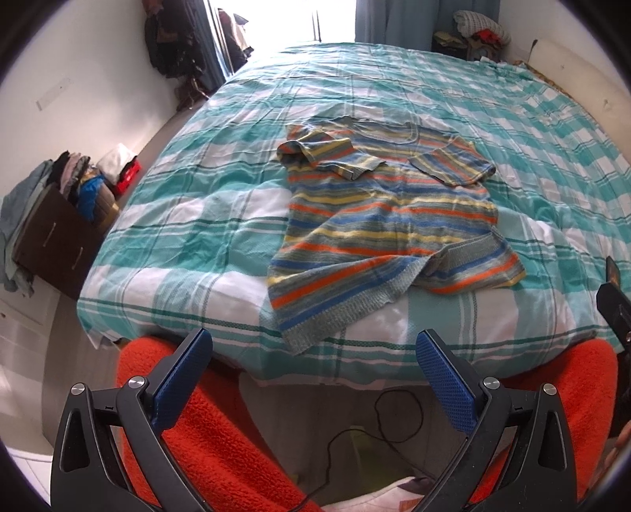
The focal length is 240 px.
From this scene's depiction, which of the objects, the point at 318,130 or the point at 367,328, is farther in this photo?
the point at 318,130

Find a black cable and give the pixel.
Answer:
(382, 434)

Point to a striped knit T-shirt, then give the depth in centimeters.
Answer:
(387, 220), 33.1 centimeters

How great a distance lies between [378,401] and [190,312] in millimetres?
609

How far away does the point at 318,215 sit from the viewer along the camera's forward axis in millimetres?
348

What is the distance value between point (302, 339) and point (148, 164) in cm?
187.4

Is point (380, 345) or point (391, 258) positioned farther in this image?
point (391, 258)

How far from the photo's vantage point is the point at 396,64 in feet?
2.690

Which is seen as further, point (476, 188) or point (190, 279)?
point (476, 188)

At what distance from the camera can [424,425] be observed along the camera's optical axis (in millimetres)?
565

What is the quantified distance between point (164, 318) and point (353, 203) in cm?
32.2

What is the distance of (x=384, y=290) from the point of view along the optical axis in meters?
0.279

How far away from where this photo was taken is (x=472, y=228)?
1.044ft

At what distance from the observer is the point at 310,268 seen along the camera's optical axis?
0.297 m

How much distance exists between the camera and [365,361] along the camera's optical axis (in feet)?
0.840

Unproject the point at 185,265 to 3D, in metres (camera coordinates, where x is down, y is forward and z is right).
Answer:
(0.007, 0.331, -0.192)

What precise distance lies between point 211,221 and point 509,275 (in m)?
0.470

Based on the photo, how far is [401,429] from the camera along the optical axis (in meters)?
0.570

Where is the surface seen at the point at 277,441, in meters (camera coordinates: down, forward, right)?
(0.548, 0.585, -0.107)
